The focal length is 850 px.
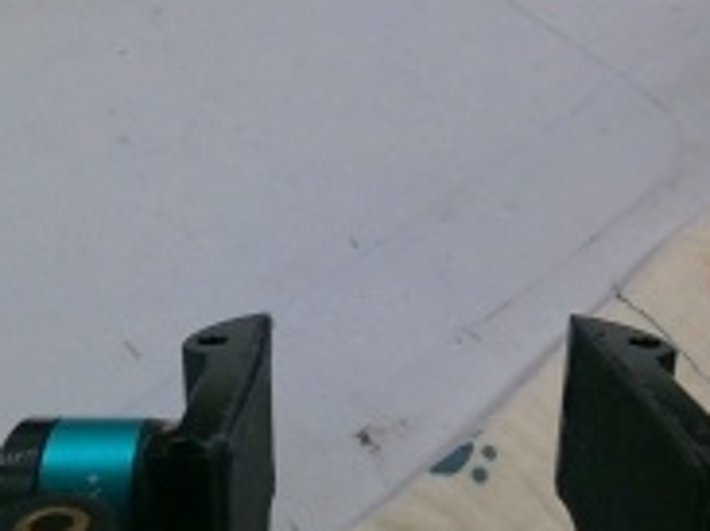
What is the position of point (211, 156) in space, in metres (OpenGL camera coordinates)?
(-0.040, 0.030, -0.239)

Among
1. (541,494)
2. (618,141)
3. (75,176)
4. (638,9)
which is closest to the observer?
(541,494)

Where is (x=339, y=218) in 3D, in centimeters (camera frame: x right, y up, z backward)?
(-0.4, 1.2, -23.1)

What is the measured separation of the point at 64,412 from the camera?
0.592ft

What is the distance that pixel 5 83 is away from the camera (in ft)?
0.809

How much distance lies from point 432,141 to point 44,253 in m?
0.117

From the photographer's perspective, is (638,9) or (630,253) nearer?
(630,253)

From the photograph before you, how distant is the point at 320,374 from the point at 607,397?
0.111 m

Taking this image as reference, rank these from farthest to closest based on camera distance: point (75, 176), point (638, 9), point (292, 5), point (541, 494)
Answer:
point (638, 9) → point (292, 5) → point (75, 176) → point (541, 494)

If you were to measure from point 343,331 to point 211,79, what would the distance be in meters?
0.100

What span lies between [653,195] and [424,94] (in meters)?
0.077

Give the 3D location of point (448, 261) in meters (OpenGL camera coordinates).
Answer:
(0.025, 0.001, -0.227)

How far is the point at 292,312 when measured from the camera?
208 mm

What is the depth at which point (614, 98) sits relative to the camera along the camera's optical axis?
0.286m

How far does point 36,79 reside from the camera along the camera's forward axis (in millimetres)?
250

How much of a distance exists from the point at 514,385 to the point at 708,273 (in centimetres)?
6.3

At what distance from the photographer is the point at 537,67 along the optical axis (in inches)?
11.48

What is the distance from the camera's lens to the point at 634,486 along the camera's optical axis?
0.085m

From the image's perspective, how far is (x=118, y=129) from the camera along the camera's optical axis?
0.241m

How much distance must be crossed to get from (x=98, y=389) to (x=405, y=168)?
0.361ft

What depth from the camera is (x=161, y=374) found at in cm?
19.1

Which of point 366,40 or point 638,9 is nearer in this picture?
point 366,40

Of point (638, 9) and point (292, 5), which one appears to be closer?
point (292, 5)
